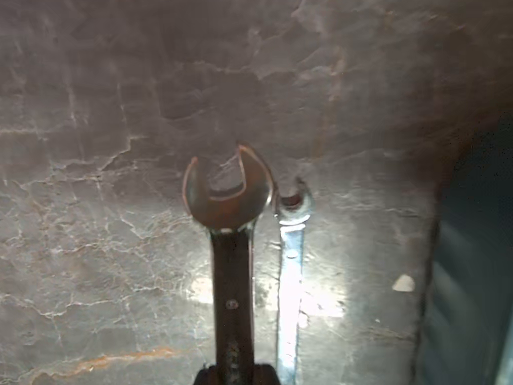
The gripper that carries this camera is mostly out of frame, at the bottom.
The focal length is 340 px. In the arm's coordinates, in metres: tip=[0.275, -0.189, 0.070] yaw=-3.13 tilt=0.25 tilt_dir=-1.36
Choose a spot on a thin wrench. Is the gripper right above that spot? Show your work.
Thin wrench: at (291, 283)
Going straight down, the gripper lands at: (236, 382)
Gap right in the image ≈ 0.021 m
Gap up in the image ≈ -0.001 m
Image right, in the arm's axes = (cos(yaw), sin(yaw)) = (cos(-3.13), sin(-3.13)) = (-1.000, -0.012)
Image up, in the arm's axes = (-sin(yaw), cos(yaw)) = (0.012, -1.000)
Move = gap right * image right + gap up * image up = 0.021 * (-1.000, -0.012) + (-0.001) * (0.012, -1.000) = (-0.021, 0.001) m
New position = tip + move = (0.275, -0.189) + (-0.021, 0.001) = (0.254, -0.188) m
Distance to move = sqrt((-0.021)^2 + 0.001^2) = 0.021 m
Lined up (within 0.02 m)? 0.021 >= 0.02, so no
